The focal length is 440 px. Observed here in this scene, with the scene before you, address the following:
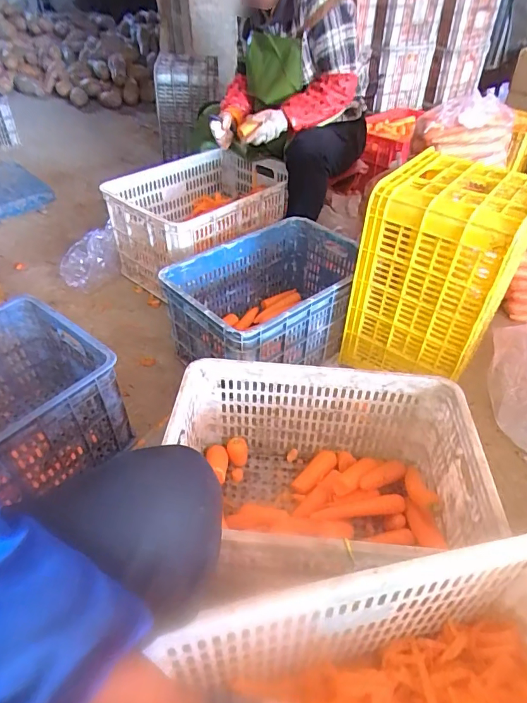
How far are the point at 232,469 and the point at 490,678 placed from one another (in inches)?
22.43

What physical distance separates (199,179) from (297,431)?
1229mm

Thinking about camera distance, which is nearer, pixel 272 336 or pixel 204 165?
pixel 272 336

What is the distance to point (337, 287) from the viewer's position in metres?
1.11

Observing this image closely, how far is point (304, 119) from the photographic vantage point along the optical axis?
4.946ft

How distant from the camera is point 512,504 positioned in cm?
94.6

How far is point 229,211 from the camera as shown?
1395 mm

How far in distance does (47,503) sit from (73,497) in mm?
22

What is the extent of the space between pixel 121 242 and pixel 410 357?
1.02m

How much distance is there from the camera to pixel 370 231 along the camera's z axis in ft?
3.29

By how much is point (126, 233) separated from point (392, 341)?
3.045 feet

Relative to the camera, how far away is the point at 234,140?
1.59m

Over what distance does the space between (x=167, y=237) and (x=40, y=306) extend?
0.45 meters

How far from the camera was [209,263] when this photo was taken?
1.25 metres

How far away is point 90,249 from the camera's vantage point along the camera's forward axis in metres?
1.48

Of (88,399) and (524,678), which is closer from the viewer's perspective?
(524,678)

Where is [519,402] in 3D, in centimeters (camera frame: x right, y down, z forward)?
(69.3, 13.8, 118.6)

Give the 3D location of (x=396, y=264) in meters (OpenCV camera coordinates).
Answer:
(0.308, -0.201, 1.014)

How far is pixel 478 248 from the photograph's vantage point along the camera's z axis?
0.87 meters

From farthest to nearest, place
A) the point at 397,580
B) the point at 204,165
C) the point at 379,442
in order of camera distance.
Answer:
the point at 204,165 > the point at 379,442 > the point at 397,580

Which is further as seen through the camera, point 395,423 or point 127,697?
point 395,423

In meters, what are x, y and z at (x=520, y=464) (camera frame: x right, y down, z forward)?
(0.618, 0.271, 1.051)

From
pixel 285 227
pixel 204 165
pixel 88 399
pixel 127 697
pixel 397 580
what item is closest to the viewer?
pixel 127 697
